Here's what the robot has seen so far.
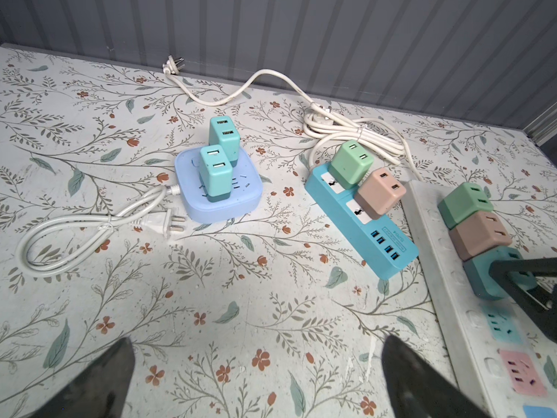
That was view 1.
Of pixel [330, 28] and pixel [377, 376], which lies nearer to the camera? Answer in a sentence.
Checking pixel [330, 28] against pixel [377, 376], the one with less depth is pixel [377, 376].
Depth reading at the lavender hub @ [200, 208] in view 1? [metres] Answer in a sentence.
The depth at the lavender hub @ [200, 208] in view 1 is 0.272 metres.
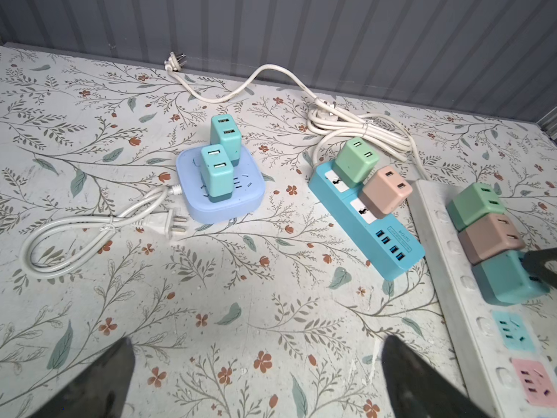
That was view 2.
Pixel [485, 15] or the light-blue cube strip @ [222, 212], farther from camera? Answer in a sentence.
Depth comparison of pixel [485, 15] and the light-blue cube strip @ [222, 212]: the farther is pixel [485, 15].
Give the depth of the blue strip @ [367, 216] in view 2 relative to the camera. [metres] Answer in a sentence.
The distance between the lens and the blue strip @ [367, 216] in view 2 is 0.316 metres.
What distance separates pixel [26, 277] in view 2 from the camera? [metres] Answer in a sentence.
The camera is separated from pixel [26, 277] in view 2 by 0.218 metres.
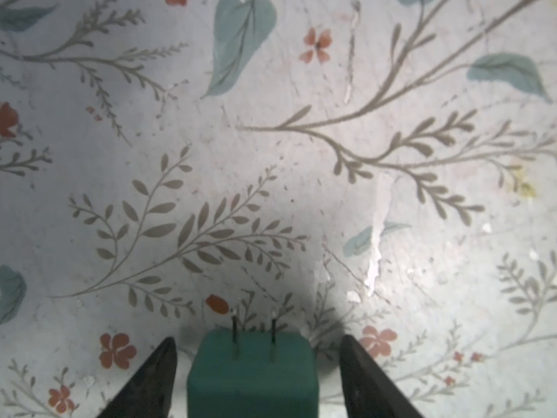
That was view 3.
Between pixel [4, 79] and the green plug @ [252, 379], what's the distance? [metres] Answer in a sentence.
The distance of pixel [4, 79] from the green plug @ [252, 379] is about 0.129 metres.
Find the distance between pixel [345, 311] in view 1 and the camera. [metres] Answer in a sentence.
Along the camera's viewing axis, pixel [345, 311] in view 1 is 0.282 metres out.
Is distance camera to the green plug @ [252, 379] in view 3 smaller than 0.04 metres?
No.
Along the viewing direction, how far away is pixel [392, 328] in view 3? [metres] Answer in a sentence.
From the lens, pixel [392, 328] in view 3 is about 0.099 metres away.
